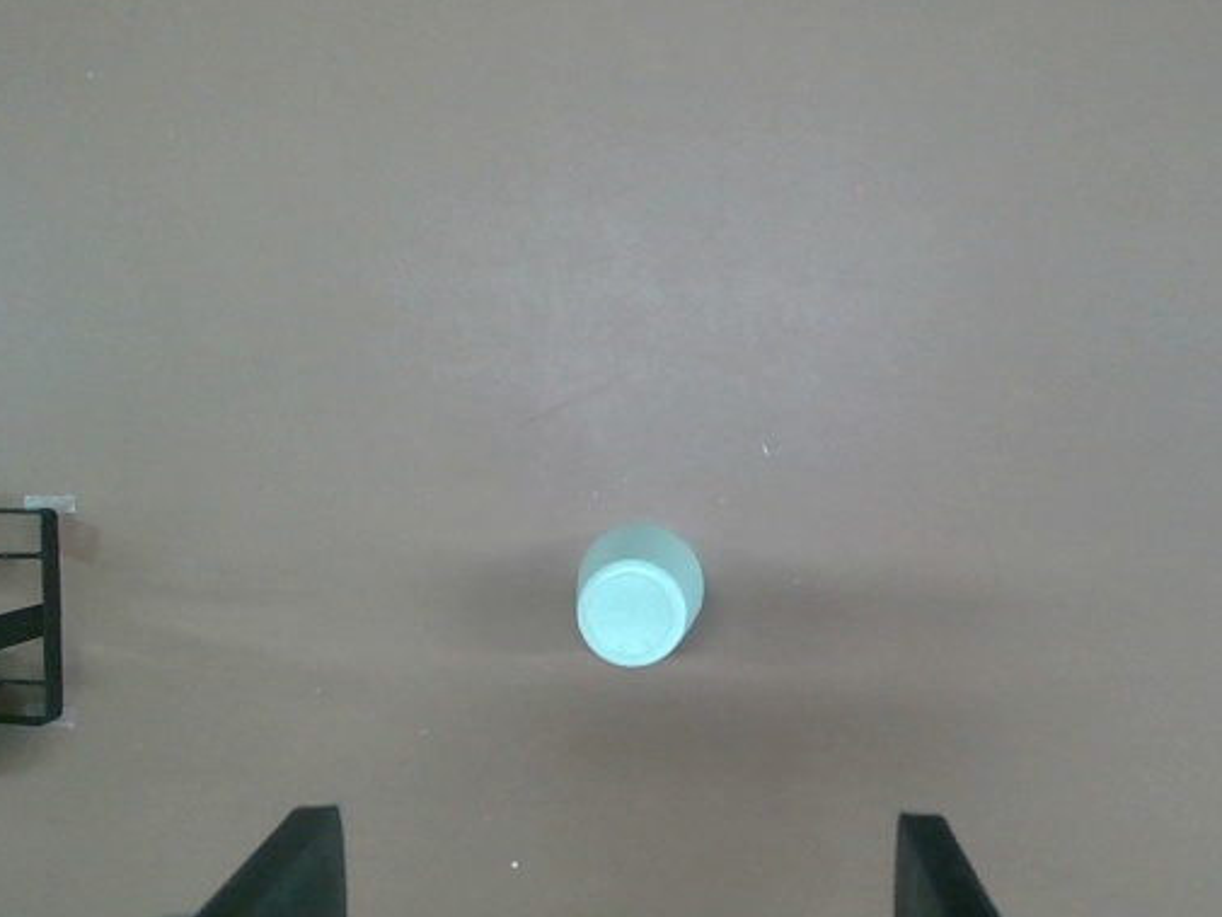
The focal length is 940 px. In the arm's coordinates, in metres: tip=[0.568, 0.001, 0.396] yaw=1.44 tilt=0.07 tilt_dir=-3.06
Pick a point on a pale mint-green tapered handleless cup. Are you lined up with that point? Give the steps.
Pale mint-green tapered handleless cup: at (640, 581)
Spot straight below the gripper: (673, 579)
Error right in the picture ≈ -0.017 m
Error up in the picture ≈ 0.000 m
Picture right, in the arm's axes = (cos(yaw), sin(yaw)) = (cos(1.44), sin(1.44)) = (0.130, 0.991)
Picture up, in the arm's axes = (-sin(yaw), cos(yaw)) = (-0.991, 0.130)
Move = error right · picture right + error up · picture up = -0.017 · (0.130, 0.991) + 0.000 · (-0.991, 0.130) = (-0.002, -0.017) m
New position = tip + move = (0.568, 0.001) + (-0.002, -0.017) = (0.566, -0.016) m
Distance to move = √((-0.002)² + (-0.017)²) = 0.017 m
Lined up (within 0.02 m)? 0.017 < 0.02, so yes
